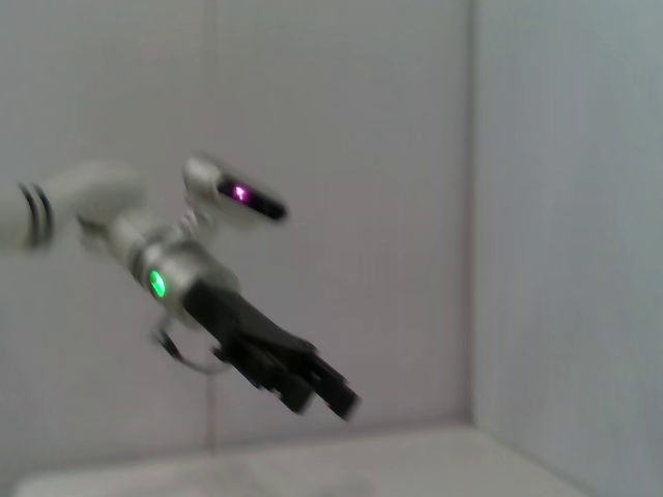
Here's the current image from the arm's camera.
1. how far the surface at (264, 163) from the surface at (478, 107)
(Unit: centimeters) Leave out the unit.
32.6
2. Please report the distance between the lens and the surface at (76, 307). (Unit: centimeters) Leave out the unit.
77.6
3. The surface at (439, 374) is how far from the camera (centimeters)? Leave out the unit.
95.3
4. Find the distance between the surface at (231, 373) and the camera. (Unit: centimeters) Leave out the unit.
84.6
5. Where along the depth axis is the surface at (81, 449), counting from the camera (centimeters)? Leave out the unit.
79.0
